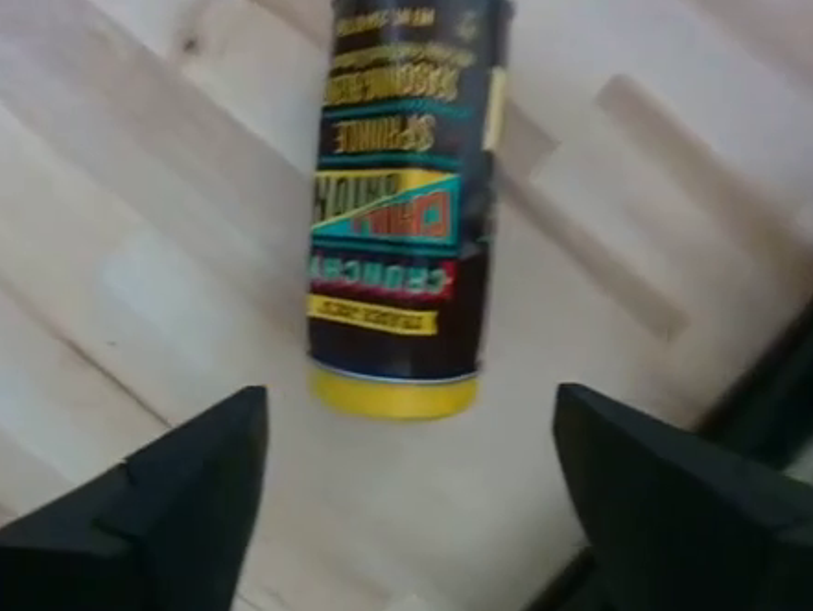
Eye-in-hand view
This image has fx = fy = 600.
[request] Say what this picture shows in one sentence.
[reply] A dark seasoning container with a yellow cap lies on a light wooden surface in front of two black gripper fingers.
[request] by how far is the dark cylindrical can at x=400, y=189 above or below the gripper axis in the wrist cam image
Round it.
[reply] Approximately 3 cm up.
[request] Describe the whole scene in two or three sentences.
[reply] A dark cylindrical container with a colourful label and a yellow cap rests on a pale surface made of joined wooden strips. Its label appears upside down, and the cap end faces the bottom of the photo. Two black gripper fingers reach in from the lower corners, and part of another dark object shows at the right edge.
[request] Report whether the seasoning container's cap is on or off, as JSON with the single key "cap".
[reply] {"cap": "on"}
